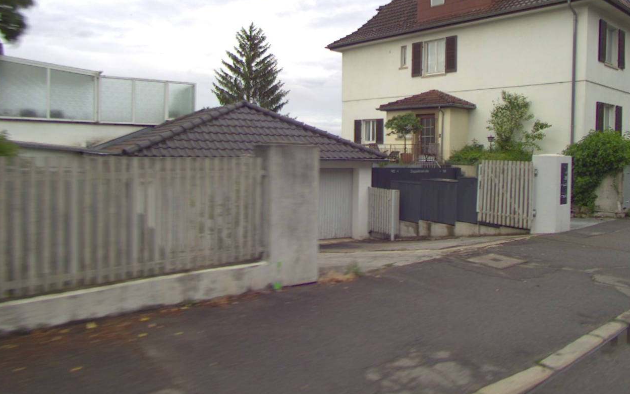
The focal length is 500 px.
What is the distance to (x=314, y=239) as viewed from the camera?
14.1 meters

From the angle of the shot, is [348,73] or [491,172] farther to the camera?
[348,73]

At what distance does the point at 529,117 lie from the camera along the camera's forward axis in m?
20.2

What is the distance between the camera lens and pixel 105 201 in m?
4.03

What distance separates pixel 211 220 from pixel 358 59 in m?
23.5

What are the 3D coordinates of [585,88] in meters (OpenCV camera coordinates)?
(10.06, -3.91, 18.84)

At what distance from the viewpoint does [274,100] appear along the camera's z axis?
125 feet

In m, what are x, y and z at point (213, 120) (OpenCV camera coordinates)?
(-2.66, -1.93, 12.91)

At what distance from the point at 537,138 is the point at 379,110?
8.22 metres

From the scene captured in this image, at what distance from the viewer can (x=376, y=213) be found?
14415 mm

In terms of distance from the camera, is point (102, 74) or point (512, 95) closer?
point (102, 74)

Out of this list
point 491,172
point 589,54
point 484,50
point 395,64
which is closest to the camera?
point 491,172

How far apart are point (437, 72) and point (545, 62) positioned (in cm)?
484

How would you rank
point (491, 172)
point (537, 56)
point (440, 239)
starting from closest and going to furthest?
point (440, 239), point (491, 172), point (537, 56)

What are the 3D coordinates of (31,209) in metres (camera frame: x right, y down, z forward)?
(-2.25, 0.09, 3.91)

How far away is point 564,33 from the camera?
754 inches

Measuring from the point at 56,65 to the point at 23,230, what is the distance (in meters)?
14.1

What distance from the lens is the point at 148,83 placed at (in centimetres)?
1711

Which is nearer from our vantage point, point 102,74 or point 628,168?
point 628,168

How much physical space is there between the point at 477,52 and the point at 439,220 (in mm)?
11738

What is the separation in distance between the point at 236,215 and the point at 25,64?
1396 cm

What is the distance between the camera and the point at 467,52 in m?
22.1

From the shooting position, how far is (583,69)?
1879 cm
